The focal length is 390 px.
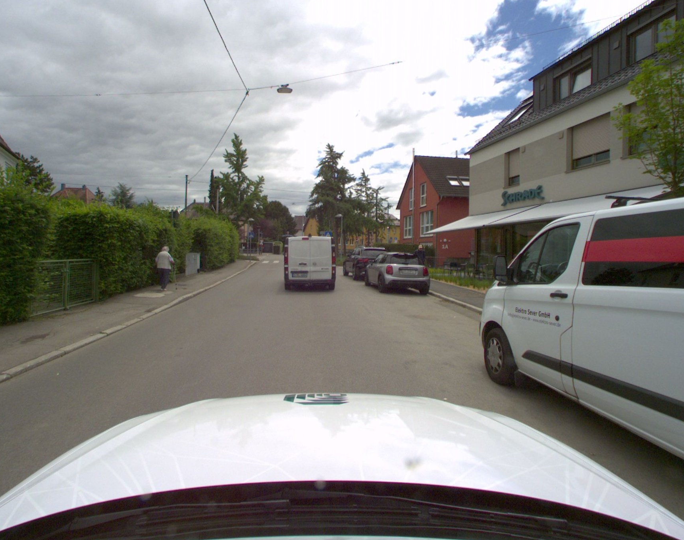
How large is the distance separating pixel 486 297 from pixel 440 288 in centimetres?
957

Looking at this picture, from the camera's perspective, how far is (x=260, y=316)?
8.46 m

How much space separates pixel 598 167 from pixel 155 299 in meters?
15.5

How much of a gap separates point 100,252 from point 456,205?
2779 centimetres

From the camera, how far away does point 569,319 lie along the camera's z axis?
3554 millimetres

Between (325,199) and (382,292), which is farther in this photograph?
(325,199)

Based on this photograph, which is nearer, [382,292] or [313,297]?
[313,297]

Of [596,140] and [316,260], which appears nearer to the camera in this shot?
[316,260]

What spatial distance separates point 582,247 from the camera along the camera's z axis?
11.6 feet

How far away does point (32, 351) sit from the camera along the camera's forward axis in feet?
17.7

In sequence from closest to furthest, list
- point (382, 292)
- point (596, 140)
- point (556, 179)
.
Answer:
point (382, 292)
point (596, 140)
point (556, 179)

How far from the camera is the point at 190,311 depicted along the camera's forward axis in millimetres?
9299

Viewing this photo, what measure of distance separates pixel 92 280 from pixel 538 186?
17321mm

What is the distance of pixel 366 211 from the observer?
44.5 metres

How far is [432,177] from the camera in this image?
109 ft

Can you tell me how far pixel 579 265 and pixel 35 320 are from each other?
9.02 meters

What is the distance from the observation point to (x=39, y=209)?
708 cm

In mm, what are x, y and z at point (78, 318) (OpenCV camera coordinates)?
(-5741, 1033, 7973)

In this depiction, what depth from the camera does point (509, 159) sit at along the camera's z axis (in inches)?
764

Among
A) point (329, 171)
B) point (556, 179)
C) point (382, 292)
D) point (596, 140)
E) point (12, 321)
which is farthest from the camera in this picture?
point (329, 171)

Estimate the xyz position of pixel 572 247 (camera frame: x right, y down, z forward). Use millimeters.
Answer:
(2040, -213, 3637)

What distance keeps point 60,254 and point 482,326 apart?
34.0 feet

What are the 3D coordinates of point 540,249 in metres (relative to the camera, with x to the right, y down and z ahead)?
(2.05, -0.22, 4.22)
